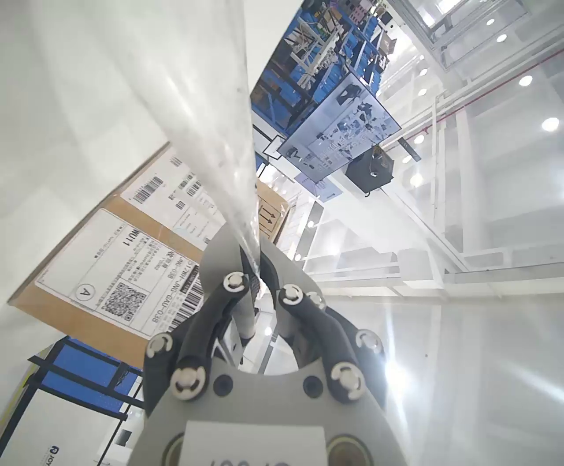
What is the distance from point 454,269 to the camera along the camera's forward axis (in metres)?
3.623

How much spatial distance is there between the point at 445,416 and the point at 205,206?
4.807 meters

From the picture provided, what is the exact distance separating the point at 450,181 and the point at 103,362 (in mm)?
5571

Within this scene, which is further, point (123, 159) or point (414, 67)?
point (414, 67)

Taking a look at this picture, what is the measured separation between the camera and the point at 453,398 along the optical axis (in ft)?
9.823

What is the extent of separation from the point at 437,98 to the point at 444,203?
238.8cm

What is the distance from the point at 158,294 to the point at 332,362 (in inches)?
6.57

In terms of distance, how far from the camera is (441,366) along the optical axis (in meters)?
3.437

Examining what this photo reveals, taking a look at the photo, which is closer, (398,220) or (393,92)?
(398,220)

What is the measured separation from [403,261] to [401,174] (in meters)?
1.978

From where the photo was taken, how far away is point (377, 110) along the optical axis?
2.187 meters

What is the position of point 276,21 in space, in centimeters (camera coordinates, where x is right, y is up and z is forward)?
(0.9, 30.6, 28.2)

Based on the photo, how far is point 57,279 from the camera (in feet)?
0.484

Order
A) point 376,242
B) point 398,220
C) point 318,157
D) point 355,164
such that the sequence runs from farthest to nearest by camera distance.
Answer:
point 376,242 → point 398,220 → point 355,164 → point 318,157

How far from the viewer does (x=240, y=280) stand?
3.69 inches

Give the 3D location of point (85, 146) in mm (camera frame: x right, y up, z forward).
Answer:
(-106, 52, 115)

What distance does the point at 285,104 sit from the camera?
273.0 cm

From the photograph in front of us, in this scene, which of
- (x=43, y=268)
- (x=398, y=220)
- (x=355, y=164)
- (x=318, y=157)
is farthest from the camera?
(x=398, y=220)

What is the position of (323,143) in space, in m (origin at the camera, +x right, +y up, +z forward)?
(0.703, 1.215, 2.714)

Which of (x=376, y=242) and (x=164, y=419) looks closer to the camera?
(x=164, y=419)

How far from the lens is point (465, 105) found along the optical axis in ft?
12.803

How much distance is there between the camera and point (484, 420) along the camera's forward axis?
8.060ft

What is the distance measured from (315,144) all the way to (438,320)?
3.989 meters
